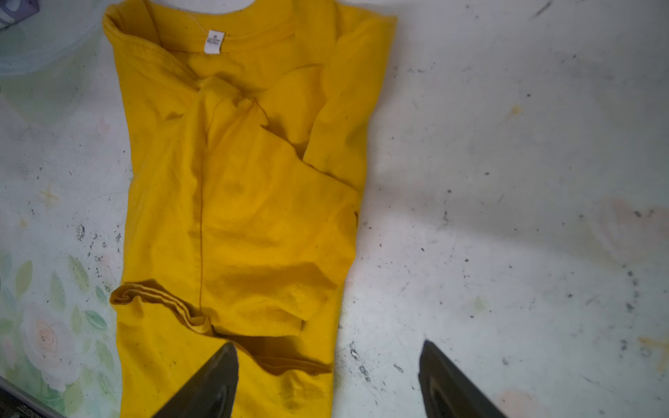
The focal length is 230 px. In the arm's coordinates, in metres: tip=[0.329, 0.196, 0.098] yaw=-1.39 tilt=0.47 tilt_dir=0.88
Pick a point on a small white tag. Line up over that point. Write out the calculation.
Small white tag: pixel (212, 45)
Where the gripper would land: (361, 277)
Offset right in the picture: about -0.118 m
Offset up in the picture: about 0.166 m
Picture right, in the arm's axes = (cos(yaw), sin(yaw)) = (cos(-1.39), sin(-1.39)) = (0.180, -0.984)
Picture up, in the arm's axes = (-sin(yaw), cos(yaw)) = (0.984, 0.180)
Move = offset right * picture right + offset up * picture up = -0.118 * (0.180, -0.984) + 0.166 * (0.984, 0.180) = (0.142, 0.146) m
New position = tip + move = (0.329, 0.196) + (0.142, 0.146) = (0.471, 0.342) m
Distance to move = sqrt(0.142^2 + 0.146^2) = 0.204 m
Already lined up (within 0.02 m)? 0.204 >= 0.02, so no
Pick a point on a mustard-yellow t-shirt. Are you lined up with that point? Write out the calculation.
Mustard-yellow t-shirt: pixel (247, 121)
Where the gripper would land: (361, 277)
Offset right in the picture: about -0.081 m
Offset up in the picture: about 0.107 m
Picture right, in the arm's axes = (cos(yaw), sin(yaw)) = (cos(-1.39), sin(-1.39)) = (0.180, -0.984)
Picture up, in the arm's axes = (-sin(yaw), cos(yaw)) = (0.984, 0.180)
Move = offset right * picture right + offset up * picture up = -0.081 * (0.180, -0.984) + 0.107 * (0.984, 0.180) = (0.091, 0.099) m
New position = tip + move = (0.329, 0.196) + (0.091, 0.099) = (0.420, 0.295) m
Distance to move = sqrt(0.091^2 + 0.099^2) = 0.134 m
Lined up (within 0.02 m)? 0.134 >= 0.02, so no
